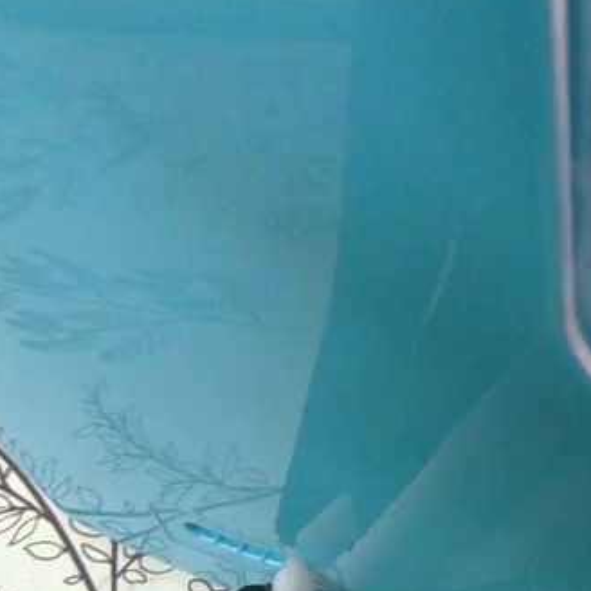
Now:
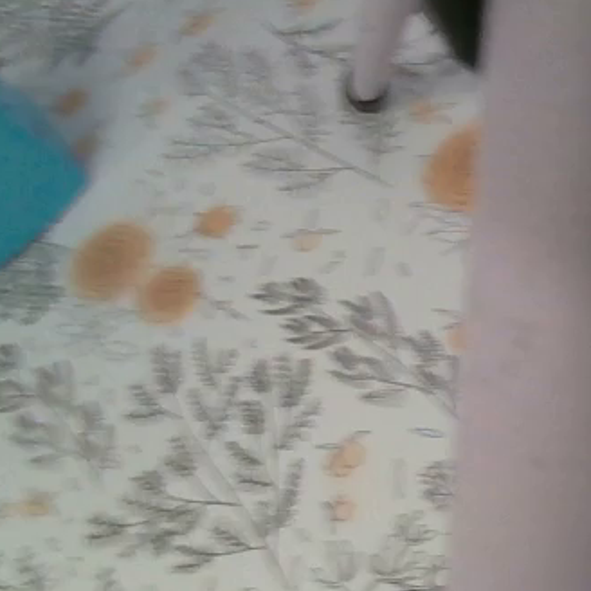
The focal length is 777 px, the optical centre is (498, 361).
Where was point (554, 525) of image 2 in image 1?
moved
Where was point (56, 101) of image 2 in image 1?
out of view
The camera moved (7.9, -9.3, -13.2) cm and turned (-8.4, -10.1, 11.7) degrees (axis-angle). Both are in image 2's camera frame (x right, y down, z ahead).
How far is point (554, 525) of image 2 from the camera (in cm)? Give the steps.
In image 1: it moved, so can't triangulate
Estimated depth ≈ 5.7 cm
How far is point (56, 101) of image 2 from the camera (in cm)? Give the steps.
In image 1: out of view, so can't triangulate
Estimated depth ≈ 40.4 cm
